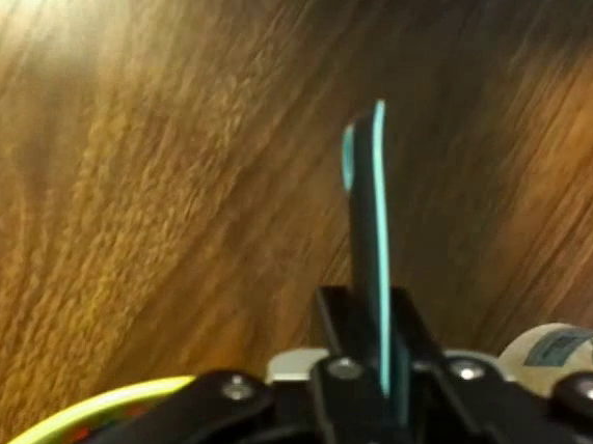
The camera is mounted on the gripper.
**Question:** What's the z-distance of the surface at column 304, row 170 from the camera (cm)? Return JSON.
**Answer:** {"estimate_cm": 28.4}

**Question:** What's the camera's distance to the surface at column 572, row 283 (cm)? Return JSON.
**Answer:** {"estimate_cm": 33.0}

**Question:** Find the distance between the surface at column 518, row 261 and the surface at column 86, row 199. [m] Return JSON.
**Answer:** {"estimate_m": 0.175}

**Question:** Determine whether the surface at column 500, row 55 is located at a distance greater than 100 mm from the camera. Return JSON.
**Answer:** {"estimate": true}

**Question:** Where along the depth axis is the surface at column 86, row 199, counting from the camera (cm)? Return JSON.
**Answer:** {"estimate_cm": 25.7}

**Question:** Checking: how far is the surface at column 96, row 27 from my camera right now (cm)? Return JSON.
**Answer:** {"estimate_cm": 25.1}

